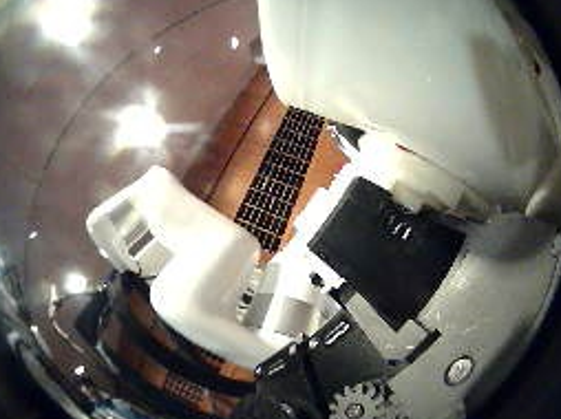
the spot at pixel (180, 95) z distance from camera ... 1.847 m
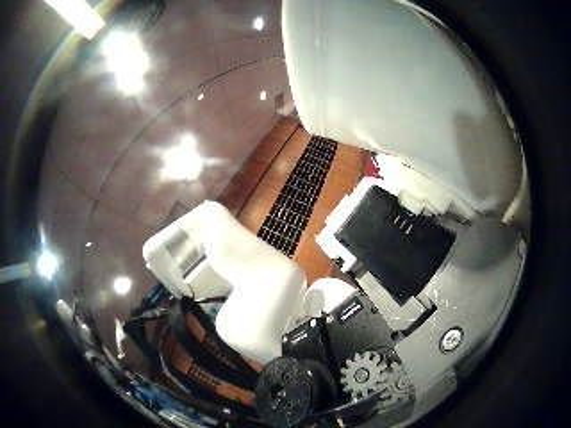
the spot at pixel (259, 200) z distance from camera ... 3.104 m
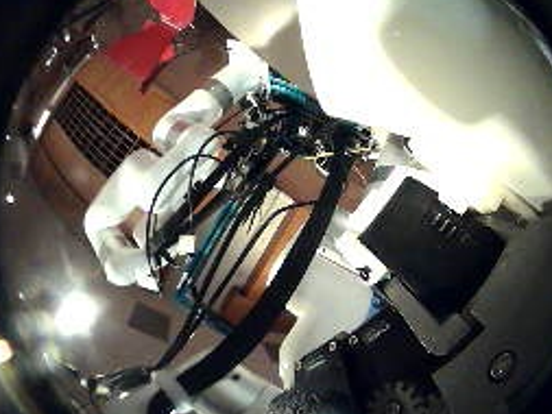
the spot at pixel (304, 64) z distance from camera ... 0.236 m
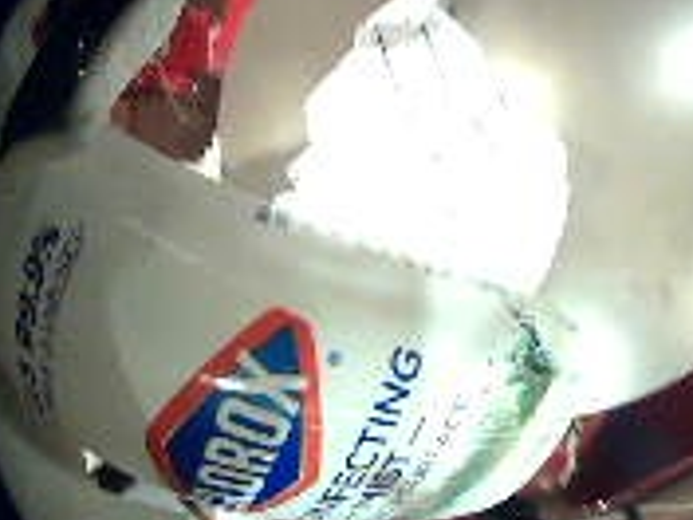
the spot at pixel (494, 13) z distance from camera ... 0.243 m
